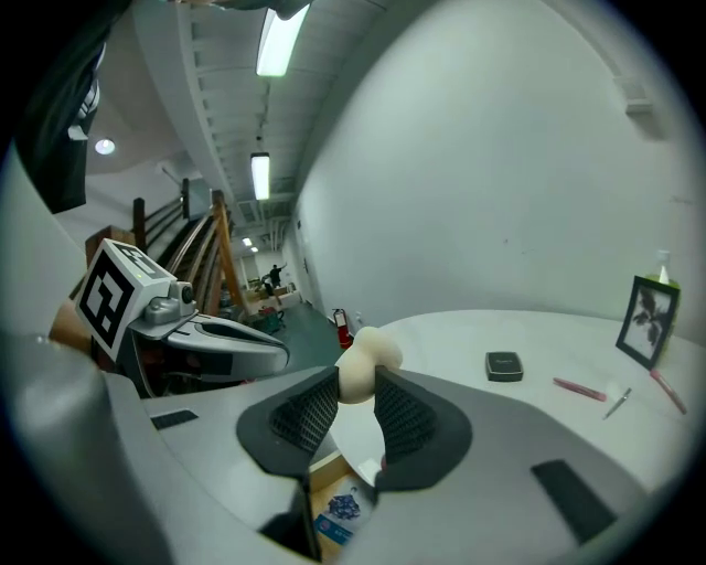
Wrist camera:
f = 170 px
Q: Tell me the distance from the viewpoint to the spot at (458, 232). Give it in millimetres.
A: 583mm
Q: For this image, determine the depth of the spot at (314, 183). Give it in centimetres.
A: 183.3cm
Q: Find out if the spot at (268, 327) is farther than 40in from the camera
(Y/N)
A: Y
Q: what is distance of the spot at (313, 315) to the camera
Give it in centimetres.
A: 336.3cm
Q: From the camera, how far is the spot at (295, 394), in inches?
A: 2.5in
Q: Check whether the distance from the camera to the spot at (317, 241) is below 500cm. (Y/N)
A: Y
